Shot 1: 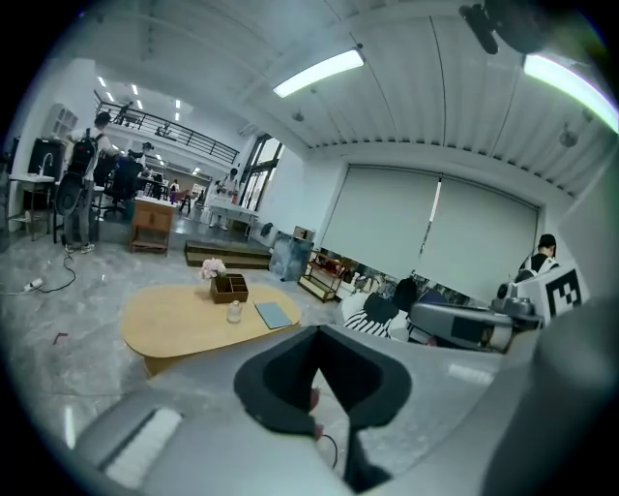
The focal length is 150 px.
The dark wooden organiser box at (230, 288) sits 77 centimeters from the camera.
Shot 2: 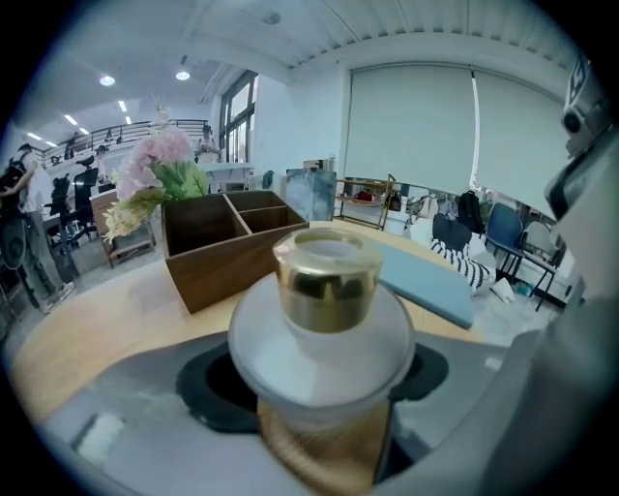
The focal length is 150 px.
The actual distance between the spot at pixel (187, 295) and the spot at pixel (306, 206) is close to 173 centimeters.
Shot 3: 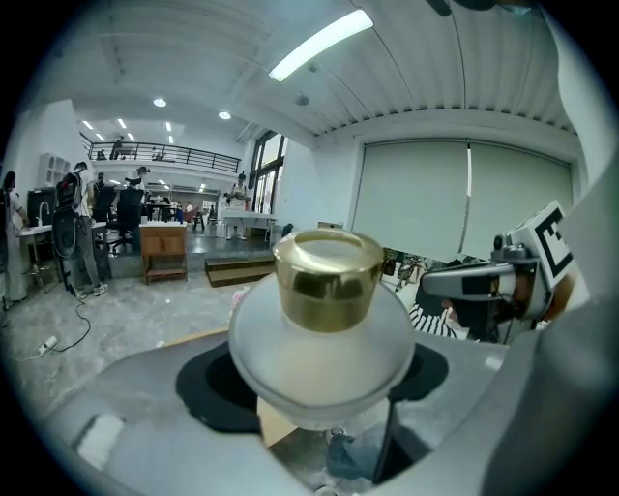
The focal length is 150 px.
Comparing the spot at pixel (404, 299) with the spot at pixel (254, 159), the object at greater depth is the spot at pixel (254, 159).
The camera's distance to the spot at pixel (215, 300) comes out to 136 centimeters.
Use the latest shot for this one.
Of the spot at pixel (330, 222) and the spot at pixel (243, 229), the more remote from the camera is the spot at pixel (243, 229).
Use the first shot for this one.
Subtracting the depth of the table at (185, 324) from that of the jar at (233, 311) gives 16 centimeters.
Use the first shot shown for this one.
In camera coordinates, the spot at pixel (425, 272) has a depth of 174 centimeters.
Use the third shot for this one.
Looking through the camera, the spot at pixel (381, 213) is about 206 centimeters away.
